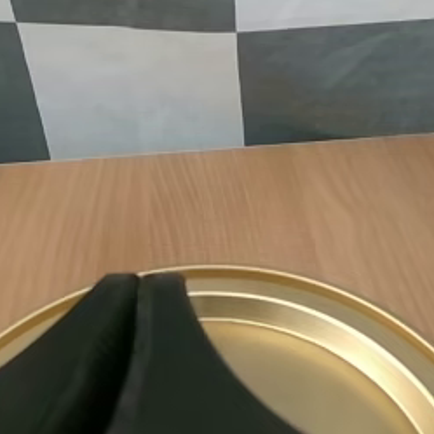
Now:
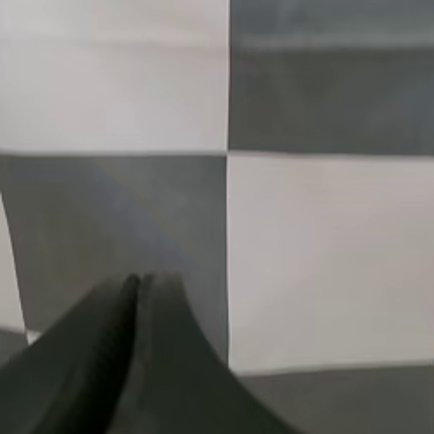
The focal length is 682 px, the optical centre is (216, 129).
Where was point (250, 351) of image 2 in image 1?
[258, 12]
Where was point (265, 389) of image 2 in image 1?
[279, 55]
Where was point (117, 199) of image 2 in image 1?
out of view
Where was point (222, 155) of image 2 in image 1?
out of view
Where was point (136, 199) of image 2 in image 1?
out of view
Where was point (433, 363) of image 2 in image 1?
out of view
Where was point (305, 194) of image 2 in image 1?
out of view
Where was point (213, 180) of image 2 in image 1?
out of view
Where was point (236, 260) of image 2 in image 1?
out of view
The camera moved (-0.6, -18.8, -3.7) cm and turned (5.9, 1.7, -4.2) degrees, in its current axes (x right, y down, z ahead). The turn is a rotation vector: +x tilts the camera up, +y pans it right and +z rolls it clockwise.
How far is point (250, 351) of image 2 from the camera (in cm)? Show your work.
In image 1: (258, 12)
Lens distortion: small
Without the rotation = (258, 12) rotated by (-5.9, -1.7, 4.2) degrees = (243, 86)
Parallax in y = 86 - 351 = -265 px
Pixels from centre = 86 - 129 = -43 px
Depth = (focal length * move down - pixels from centre * move ahead) / parallax = (682 * (-18.8) - (-43) * (-3.7)) / (-265) = (-12821.6 - 159.1) / (-265) = -12980.7 / (-265) = 49.0 cm
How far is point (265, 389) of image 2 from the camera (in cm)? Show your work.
In image 1: (279, 55)
Lens distortion: small
Without the rotation = (279, 55) rotated by (-5.9, -1.7, 4.2) degrees = (261, 130)
Parallax in y = 130 - 389 = -259 px
Pixels from centre = 130 - 129 = 1 px
Depth = (focal length * move down - pixels from centre * move ahead) / parallax = (682 * (-18.8) - 1 * (-3.7)) / (-259) = (-12821.6 - (-3.7)) / (-259) = -12817.9 / (-259) = 49.5 cm
